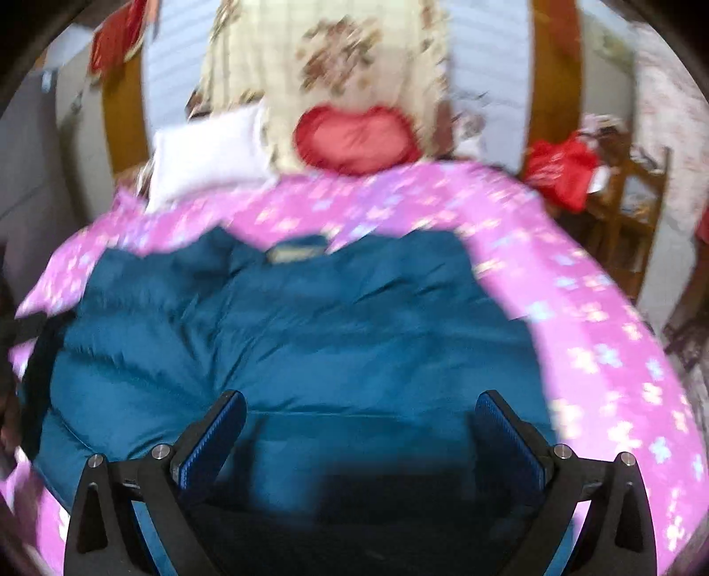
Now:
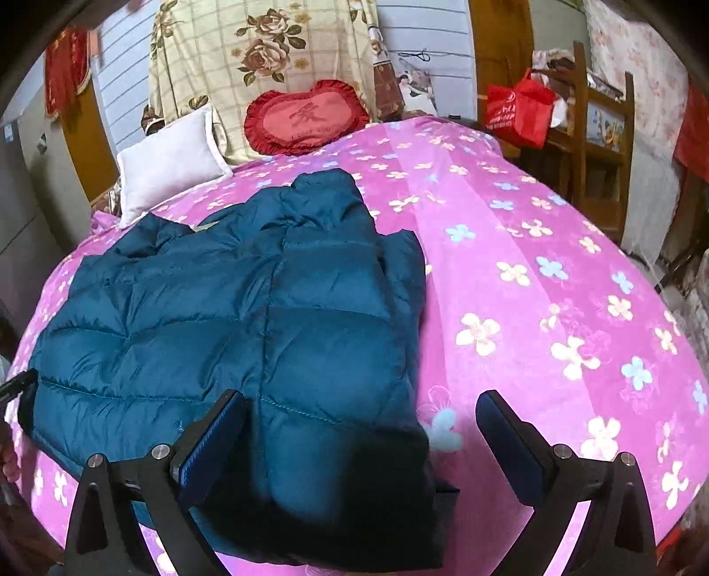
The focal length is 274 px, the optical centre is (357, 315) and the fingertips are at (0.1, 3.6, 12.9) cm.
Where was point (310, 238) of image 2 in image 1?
[454, 316]
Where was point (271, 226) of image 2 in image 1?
[392, 286]
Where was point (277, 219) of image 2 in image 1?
[397, 280]
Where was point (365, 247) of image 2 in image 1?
[514, 337]
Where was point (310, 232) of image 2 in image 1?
[446, 306]
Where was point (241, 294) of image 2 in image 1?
[402, 383]
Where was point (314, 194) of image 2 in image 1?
[440, 261]
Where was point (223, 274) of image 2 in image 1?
[369, 353]
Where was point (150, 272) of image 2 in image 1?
[245, 318]
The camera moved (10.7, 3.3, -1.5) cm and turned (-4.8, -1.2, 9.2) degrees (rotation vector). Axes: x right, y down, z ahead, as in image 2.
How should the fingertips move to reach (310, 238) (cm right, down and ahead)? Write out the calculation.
Same point in image 1: (454, 316)
Lens distortion: small
Without the rotation = (454, 316) rotated by (4.8, 1.2, -9.2) degrees = (458, 277)
Shift in x = 458 − 310 = 148 px
Pixels from centre = 458 − 357 = 101 px
Depth = (focal length × move right − pixels from centre × move ahead) / shift = (274 × 10.7 − 101 × (-1.5)) / 148 = (2931.8 − (-151.5)) / 148 = 3083.3 / 148 = 20.8 cm
Right of the camera ≈ -3.7 cm
Down from the camera ≈ -6.1 cm
From the fingertips = (right, down, depth) − fingertips = (-3.7, -6.1, 20.8) − (0.1, 3.6, 12.9) = (-3.8, -9.7, 7.9) cm
Would the fingertips close on that exact spot? no
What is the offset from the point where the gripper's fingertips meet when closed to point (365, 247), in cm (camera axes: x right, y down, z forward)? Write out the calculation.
Same point in image 1: (514, 337)
Lens distortion: too large to triangulate
Depth ≈ 18.1 cm
Right of the camera = (x − centre x) × depth / focal length = (365 − 357) × 18.1 / 274 = 0.5 cm
Down from the camera = (y − centre y) × depth / focal length = (247 − 315) × 18.1 / 274 = -4.5 cm
From the fingertips = (right, down, depth) − fingertips = (0.5, -4.5, 18.1) − (0.1, 3.6, 12.9) = (0.4, -8.1, 5.2) cm
Would the fingertips close on that exact spot? no
